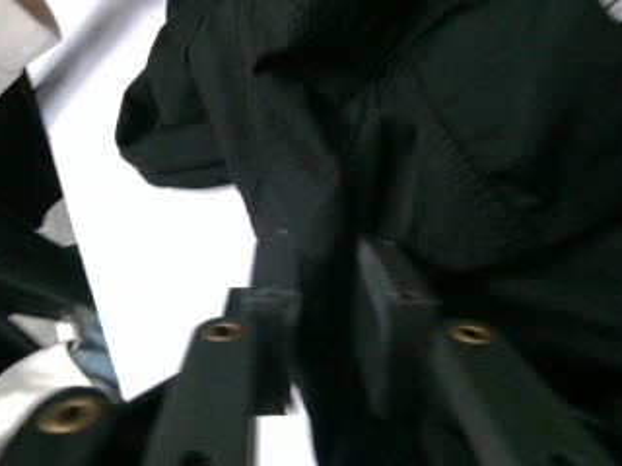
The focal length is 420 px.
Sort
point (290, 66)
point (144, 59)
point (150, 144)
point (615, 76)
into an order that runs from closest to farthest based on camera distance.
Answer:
point (615, 76)
point (290, 66)
point (150, 144)
point (144, 59)

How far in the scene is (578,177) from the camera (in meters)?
0.11

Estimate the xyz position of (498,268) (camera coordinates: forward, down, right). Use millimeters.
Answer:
(112, 9, 48)

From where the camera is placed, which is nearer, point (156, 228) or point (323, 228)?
point (323, 228)

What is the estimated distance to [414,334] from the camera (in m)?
0.08

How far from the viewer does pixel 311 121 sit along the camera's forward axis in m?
0.16

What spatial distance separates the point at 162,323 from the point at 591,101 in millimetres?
157

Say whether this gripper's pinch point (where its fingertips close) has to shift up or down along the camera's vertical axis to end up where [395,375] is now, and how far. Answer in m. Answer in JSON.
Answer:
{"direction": "down", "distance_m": 0.021}

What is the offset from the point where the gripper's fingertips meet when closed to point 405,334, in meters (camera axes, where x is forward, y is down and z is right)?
(-0.032, 0.013, 0.017)

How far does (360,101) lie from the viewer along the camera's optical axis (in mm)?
169

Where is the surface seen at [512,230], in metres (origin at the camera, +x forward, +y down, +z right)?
(0.110, -0.001, 0.050)

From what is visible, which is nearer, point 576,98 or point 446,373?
point 446,373

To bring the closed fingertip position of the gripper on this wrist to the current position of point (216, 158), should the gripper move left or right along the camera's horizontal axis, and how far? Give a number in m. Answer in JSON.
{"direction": "left", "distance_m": 0.042}

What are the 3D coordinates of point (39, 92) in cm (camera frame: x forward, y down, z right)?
(31.1, -11.0, -21.1)

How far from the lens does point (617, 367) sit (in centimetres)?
9.0

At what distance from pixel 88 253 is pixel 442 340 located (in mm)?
193

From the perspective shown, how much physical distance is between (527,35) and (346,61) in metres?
0.07

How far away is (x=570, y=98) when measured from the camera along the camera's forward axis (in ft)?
0.37

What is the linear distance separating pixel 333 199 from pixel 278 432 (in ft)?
0.23

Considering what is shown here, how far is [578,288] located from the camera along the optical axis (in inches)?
3.93

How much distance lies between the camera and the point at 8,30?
238 millimetres

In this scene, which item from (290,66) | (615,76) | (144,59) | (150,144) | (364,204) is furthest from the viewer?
(144,59)

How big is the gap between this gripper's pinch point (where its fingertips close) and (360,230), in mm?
29

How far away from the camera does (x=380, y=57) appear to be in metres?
0.17

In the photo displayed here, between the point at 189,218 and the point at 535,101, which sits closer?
the point at 535,101

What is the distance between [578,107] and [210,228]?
0.412 ft

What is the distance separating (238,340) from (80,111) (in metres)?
0.26
